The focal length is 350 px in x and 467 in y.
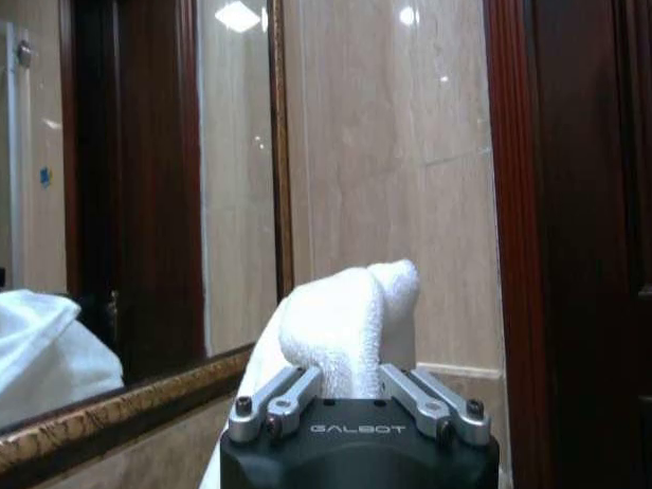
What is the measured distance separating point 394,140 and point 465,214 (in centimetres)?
17.5

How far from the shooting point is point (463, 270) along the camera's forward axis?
0.600 m

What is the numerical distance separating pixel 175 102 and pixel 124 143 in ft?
0.678

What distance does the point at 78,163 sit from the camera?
3.615 feet

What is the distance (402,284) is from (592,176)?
548 millimetres

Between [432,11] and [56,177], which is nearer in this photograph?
[432,11]

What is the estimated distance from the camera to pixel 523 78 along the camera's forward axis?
0.538 m

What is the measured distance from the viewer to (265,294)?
80.1 centimetres

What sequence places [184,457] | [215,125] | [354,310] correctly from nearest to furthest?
[354,310], [184,457], [215,125]

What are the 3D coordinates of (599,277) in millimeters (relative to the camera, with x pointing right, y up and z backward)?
(460, -42, -568)

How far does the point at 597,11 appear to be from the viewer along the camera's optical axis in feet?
1.898

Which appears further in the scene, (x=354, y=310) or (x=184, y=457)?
(x=184, y=457)

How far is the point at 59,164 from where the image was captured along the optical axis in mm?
1262

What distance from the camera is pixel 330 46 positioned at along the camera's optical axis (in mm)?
760

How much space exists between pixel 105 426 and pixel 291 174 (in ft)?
1.632

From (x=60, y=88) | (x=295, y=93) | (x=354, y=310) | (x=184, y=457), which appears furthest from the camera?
(x=60, y=88)

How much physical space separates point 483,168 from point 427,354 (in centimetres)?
26.6

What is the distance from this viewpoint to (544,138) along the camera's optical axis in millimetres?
615

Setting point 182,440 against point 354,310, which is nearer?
point 354,310

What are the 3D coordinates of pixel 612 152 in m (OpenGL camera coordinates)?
(0.477, 0.114, -0.564)

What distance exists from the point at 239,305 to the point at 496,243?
0.572 metres

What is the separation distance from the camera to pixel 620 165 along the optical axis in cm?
55.8

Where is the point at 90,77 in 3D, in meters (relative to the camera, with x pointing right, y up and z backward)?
(-0.794, 0.422, -1.172)
